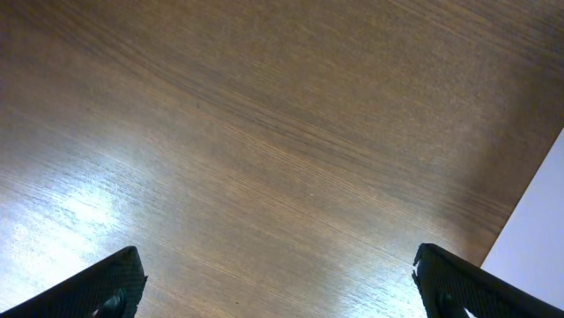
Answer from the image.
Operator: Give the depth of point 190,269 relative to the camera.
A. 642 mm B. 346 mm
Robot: B
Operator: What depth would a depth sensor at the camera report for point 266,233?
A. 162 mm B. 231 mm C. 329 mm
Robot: C
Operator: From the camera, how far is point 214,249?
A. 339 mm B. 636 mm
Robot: A
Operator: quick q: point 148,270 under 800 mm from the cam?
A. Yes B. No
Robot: A
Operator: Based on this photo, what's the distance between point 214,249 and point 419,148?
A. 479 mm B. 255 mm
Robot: B
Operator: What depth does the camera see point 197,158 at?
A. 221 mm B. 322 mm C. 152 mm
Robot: B
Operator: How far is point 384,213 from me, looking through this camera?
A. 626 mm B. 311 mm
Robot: B
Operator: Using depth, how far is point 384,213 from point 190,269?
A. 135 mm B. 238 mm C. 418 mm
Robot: B
